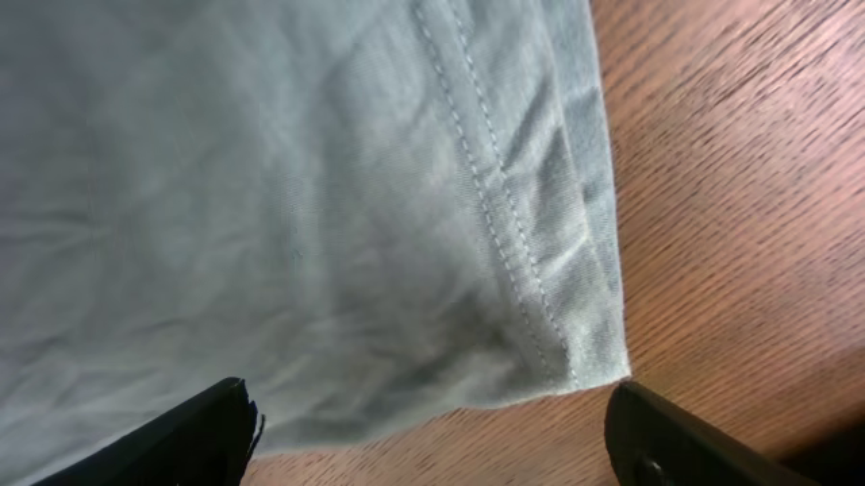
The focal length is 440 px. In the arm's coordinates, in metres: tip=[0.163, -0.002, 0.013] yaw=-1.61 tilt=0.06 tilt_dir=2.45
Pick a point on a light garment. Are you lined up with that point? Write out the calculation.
Light garment: at (307, 200)
Going straight down, the gripper lands at: (431, 336)
Offset right in the picture ~ -0.028 m
Offset up in the picture ~ 0.038 m
Picture right, in the arm's axes = (cos(yaw), sin(yaw)) = (cos(-1.61), sin(-1.61)) = (-0.039, -0.999)
Picture up, in the arm's axes = (-sin(yaw), cos(yaw)) = (0.999, -0.039)
Move = offset right * picture right + offset up * picture up = -0.028 * (-0.039, -0.999) + 0.038 * (0.999, -0.039) = (0.039, 0.026) m
New position = tip + move = (0.163, -0.002) + (0.039, 0.026) = (0.202, 0.024) m
Distance to move = sqrt(0.039**2 + 0.026**2) = 0.047 m
Lined up (within 0.02 m)? 0.047 >= 0.02, so no
